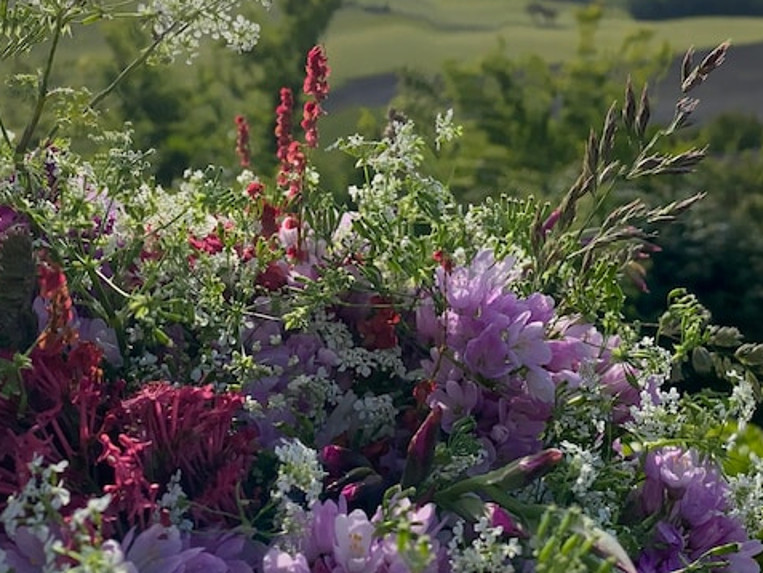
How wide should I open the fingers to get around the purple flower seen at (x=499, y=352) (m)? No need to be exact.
0.06 meters
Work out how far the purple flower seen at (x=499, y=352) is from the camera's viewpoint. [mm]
It's about 442 millimeters away.
